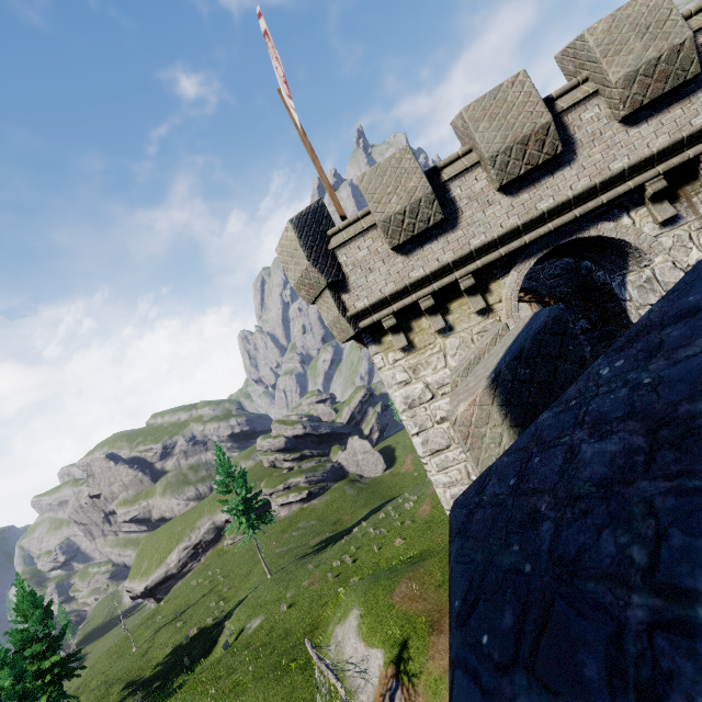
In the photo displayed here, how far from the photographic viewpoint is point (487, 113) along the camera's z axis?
23.7 feet

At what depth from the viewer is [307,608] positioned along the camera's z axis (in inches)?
1030

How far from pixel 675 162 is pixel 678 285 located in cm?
842

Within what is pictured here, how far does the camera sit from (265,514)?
126 feet

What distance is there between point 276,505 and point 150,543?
1035 inches

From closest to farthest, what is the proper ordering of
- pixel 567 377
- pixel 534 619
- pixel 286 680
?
pixel 534 619 → pixel 567 377 → pixel 286 680

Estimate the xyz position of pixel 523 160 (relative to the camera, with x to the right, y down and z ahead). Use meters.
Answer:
(3.55, -3.91, 7.21)

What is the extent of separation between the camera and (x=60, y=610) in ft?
218

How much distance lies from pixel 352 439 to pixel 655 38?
69132 mm

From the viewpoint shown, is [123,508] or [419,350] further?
[123,508]

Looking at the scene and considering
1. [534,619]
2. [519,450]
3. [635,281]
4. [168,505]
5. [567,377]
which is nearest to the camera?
[534,619]

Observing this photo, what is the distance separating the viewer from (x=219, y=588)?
43.6 meters

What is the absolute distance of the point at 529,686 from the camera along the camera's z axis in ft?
1.87

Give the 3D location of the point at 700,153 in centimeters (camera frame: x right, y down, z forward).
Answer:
(675, -382, 678)

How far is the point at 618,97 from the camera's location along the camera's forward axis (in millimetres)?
6727

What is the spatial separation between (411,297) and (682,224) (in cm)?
565

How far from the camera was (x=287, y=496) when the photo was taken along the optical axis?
6091 centimetres

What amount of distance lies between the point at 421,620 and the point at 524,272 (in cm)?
1688

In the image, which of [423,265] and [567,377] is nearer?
[567,377]

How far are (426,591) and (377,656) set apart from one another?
12.2ft

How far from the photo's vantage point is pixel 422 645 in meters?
15.3

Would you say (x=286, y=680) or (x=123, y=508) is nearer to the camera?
(x=286, y=680)

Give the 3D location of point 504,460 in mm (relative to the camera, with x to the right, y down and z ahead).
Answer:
(595, 424, 1364)
